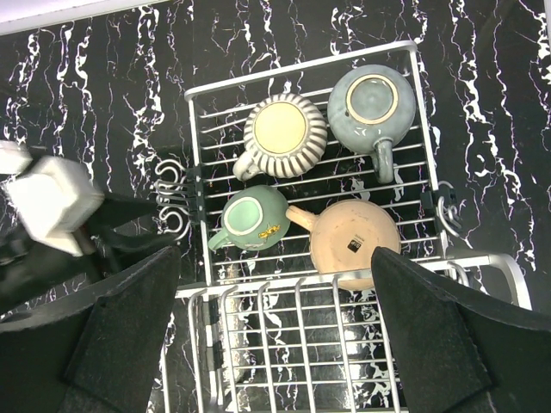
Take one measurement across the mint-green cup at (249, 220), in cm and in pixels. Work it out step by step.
Physical span ≈ 7.8 cm
Opposite edges: (249, 188), (249, 249)
Apparent span = 249 - 188 = 61 px
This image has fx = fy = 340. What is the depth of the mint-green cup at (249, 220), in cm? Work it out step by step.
Distance from the camera = focal length · physical span / apparent span = 340 · 7.8 / 61 = 43.5 cm
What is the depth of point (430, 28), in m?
0.48
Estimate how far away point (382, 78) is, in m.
0.35
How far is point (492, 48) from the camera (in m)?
0.46
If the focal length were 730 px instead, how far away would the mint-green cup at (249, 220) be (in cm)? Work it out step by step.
Distance from the camera = focal length · physical span / apparent span = 730 · 7.8 / 61 = 93.3 cm
